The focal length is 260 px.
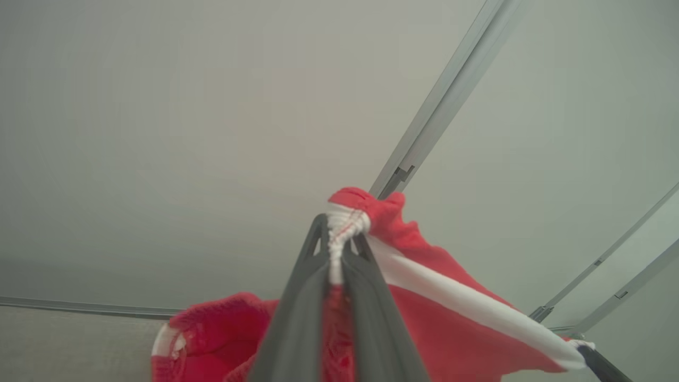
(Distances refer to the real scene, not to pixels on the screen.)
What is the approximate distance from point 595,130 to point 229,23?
28.18 inches

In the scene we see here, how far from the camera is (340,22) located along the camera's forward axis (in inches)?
12.28

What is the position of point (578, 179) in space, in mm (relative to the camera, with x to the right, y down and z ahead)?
(578, -28, 608)

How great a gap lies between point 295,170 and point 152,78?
19.9 cm

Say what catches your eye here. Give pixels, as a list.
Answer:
- red garment (446, 324)

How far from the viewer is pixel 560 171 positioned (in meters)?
0.577

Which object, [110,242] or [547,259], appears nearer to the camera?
[110,242]

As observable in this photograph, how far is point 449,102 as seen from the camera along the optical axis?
43.0 cm

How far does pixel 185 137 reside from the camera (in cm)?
31.9

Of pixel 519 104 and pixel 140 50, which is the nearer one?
pixel 140 50

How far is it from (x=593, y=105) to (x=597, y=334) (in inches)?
32.06

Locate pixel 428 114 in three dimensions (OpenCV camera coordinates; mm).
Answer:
(145, -124, 425)

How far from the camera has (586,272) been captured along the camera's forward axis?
88.6cm

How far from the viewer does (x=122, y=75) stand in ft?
0.880

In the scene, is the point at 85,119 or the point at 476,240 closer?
the point at 85,119

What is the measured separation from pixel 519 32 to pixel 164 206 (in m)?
0.579

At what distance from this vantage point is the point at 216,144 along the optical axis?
0.336m

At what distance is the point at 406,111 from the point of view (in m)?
0.406
